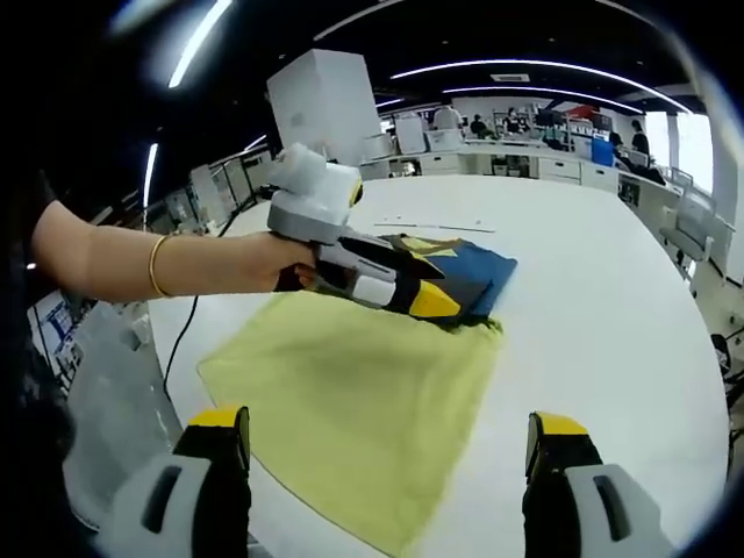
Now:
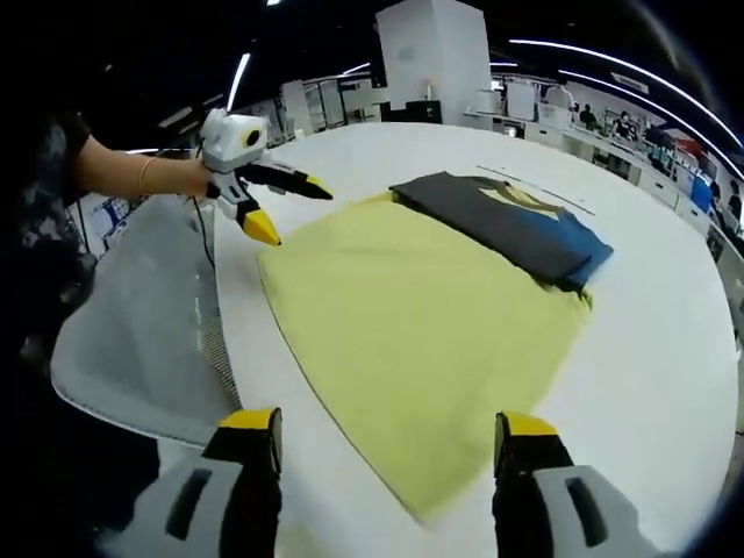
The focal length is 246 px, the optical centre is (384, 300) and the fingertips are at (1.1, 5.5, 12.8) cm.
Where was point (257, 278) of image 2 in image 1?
[203, 389]
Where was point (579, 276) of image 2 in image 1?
[483, 306]
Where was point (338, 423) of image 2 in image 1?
[306, 502]
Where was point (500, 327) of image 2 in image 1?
[416, 384]
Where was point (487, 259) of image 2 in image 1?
[394, 322]
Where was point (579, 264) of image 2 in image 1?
[481, 294]
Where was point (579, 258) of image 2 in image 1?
[480, 288]
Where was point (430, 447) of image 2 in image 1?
[387, 501]
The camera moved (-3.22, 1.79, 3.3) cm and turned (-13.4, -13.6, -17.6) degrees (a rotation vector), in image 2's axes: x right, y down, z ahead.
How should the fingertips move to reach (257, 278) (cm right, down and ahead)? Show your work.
Same point in image 1: (203, 389)
Lens distortion: too large to triangulate
Depth: about 28.0 cm
Right of the camera: about -16.0 cm
Down from the camera: about -2.8 cm
Offset = (right, down, depth) - fingertips = (-16.0, -2.8, 28.0) - (1.1, 5.5, 12.8) = (-17.1, -8.3, 15.2) cm
Between the fingers? no
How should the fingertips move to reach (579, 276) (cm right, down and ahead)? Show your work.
Same point in image 1: (483, 306)
Lens distortion: too large to triangulate
Depth: about 20.0 cm
Right of the camera: about 20.8 cm
Down from the camera: about -2.6 cm
Offset = (right, down, depth) - fingertips = (20.8, -2.6, 20.0) - (1.1, 5.5, 12.8) = (19.7, -8.1, 7.2) cm
Between the fingers? no
